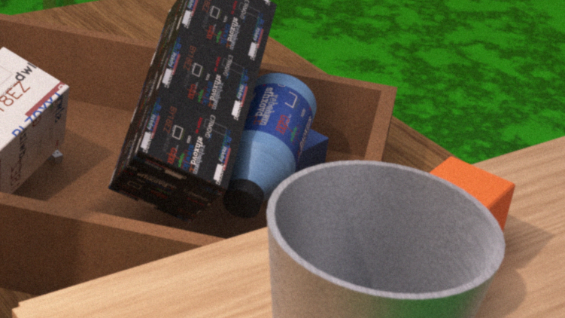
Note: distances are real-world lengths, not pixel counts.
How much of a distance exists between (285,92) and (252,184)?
0.327ft

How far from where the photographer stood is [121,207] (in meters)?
0.845

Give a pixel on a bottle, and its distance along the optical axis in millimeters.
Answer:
(269, 142), 794 millimeters

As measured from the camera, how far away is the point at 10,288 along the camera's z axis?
74.3 centimetres

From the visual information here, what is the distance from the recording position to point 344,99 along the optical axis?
36.84 inches

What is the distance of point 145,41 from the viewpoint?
37.72 inches

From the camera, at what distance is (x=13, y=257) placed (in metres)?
0.728

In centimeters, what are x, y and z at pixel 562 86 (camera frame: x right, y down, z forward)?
(79.5, -20.6, 287.5)

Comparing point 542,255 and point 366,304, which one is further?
point 542,255

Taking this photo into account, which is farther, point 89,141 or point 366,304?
point 89,141

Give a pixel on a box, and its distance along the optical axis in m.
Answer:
(7, 120), 0.767 m

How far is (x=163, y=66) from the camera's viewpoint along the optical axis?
2.560 ft

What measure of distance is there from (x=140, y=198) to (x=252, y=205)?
0.286ft

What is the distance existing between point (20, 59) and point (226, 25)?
166mm

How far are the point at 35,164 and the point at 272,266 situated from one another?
0.485 meters

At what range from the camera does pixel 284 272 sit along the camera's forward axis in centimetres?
37.2

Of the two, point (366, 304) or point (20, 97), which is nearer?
point (366, 304)

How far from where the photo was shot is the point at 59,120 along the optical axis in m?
0.822

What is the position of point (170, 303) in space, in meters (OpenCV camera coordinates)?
(-0.053, 0.068, 0.478)
